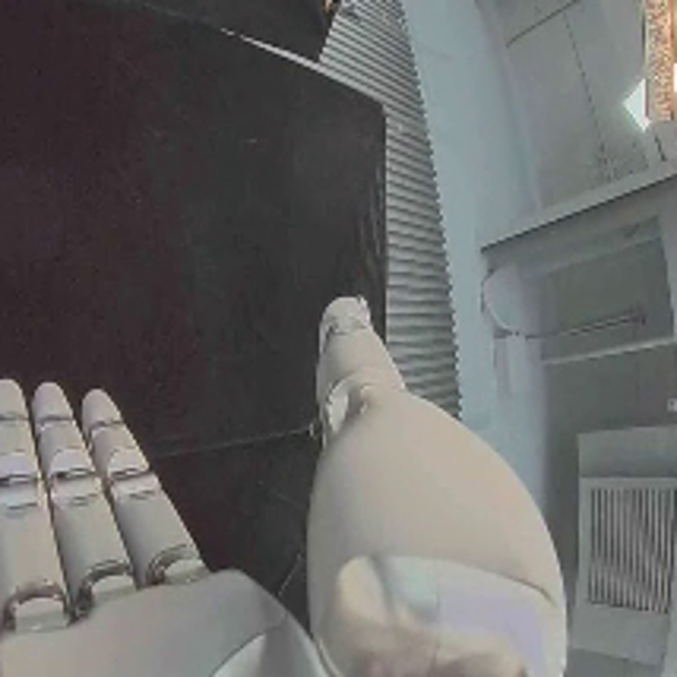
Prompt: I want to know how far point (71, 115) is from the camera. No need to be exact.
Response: 640 millimeters

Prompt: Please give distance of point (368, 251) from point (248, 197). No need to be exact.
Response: 418 millimeters

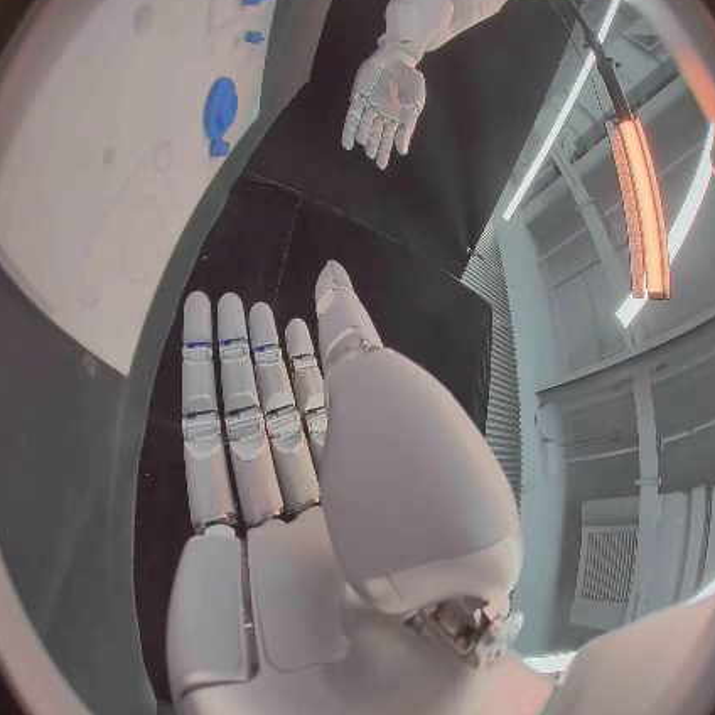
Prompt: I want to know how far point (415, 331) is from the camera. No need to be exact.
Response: 948 millimeters

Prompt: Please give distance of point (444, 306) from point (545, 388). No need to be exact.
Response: 1324 millimeters

